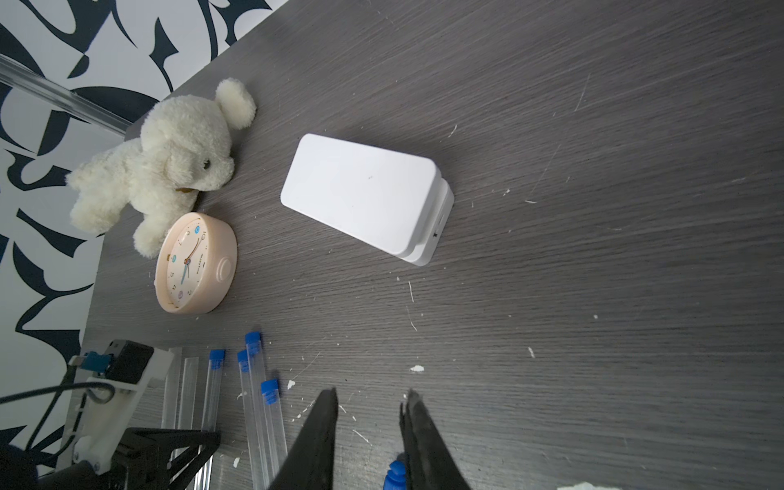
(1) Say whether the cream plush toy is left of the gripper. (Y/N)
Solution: Y.
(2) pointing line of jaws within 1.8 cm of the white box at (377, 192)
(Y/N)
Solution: N.
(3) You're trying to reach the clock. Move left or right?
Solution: left
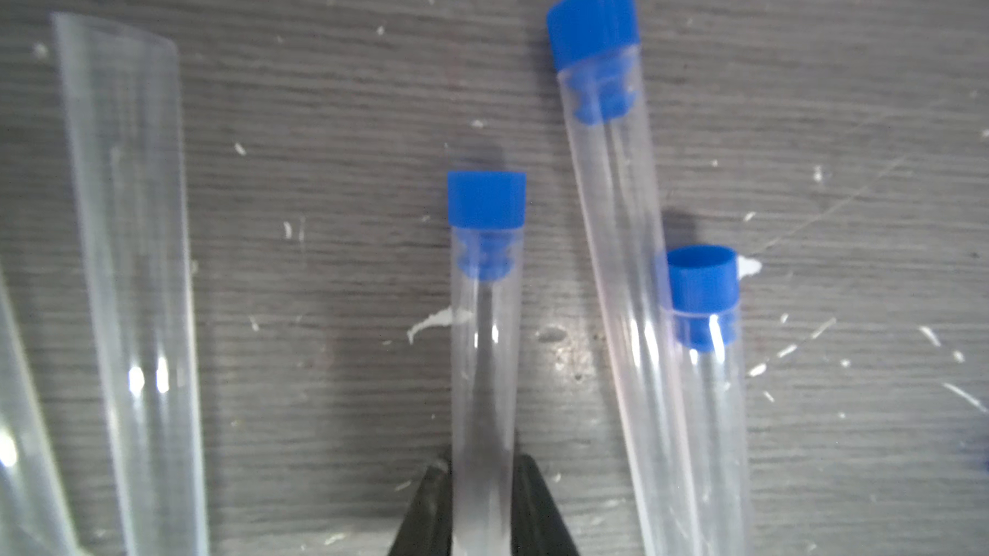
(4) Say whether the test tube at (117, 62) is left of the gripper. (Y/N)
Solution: Y.
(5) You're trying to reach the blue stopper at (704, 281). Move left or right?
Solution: right
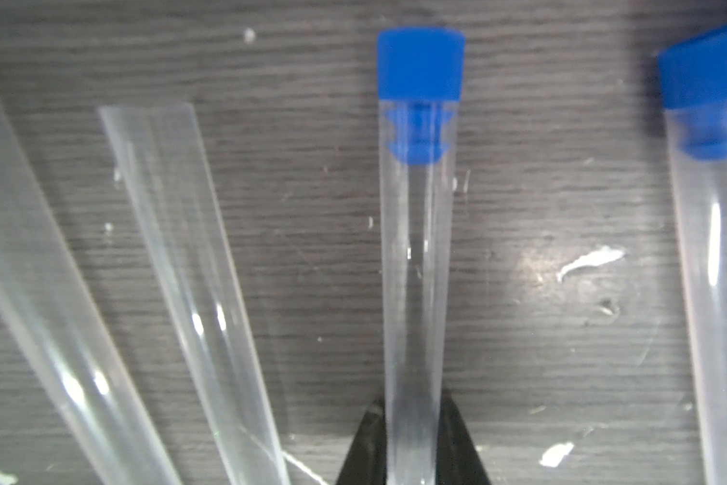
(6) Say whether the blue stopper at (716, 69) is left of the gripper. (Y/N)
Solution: N.
